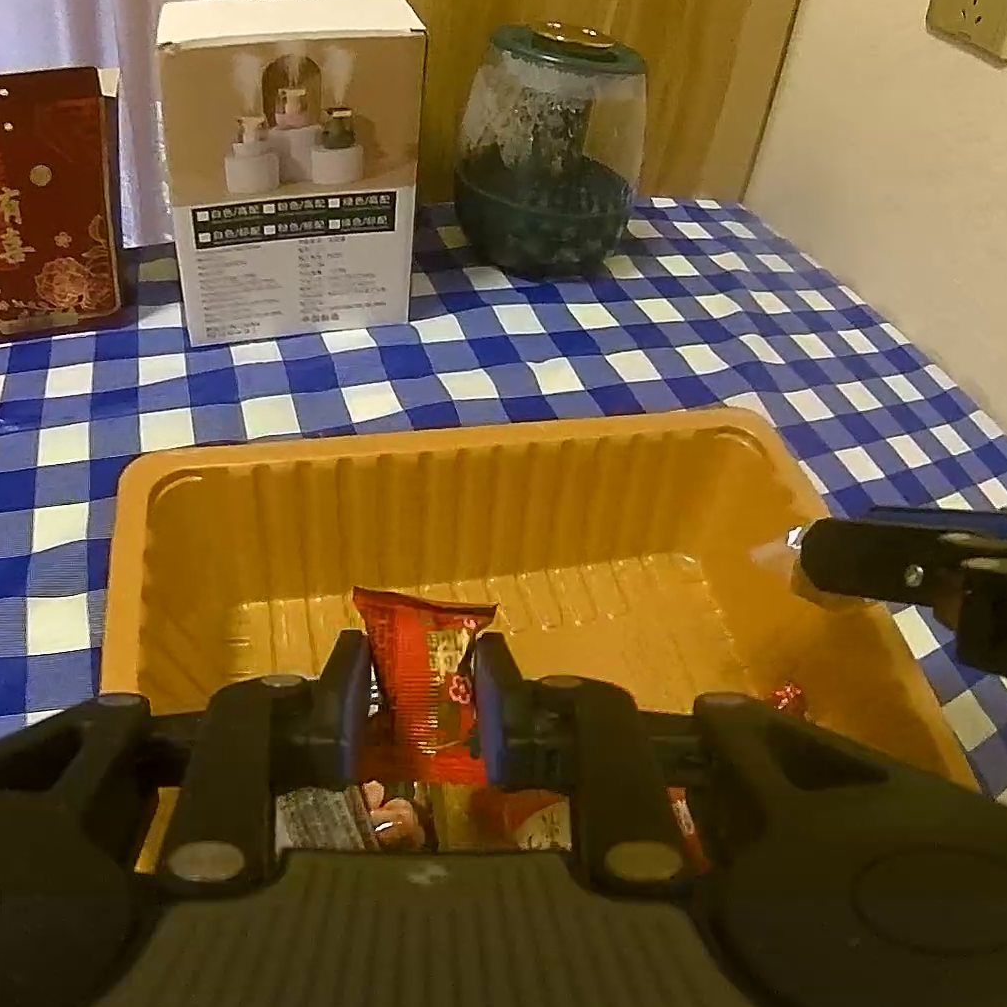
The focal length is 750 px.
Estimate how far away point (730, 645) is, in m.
0.30
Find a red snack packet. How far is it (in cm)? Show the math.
Position in the image: (421, 639)
Edges: (413, 779), (424, 599)
Apparent span = sqrt((424 - 413)^2 + (779 - 599)^2) = 180 px
Actual span: about 3.8 cm
Depth = focal length * actual span / apparent span = 750 * 3.8 / 180 = 15.8 cm
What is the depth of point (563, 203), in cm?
44.8
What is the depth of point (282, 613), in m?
0.30
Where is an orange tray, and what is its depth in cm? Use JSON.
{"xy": [626, 544], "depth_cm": 32.9}
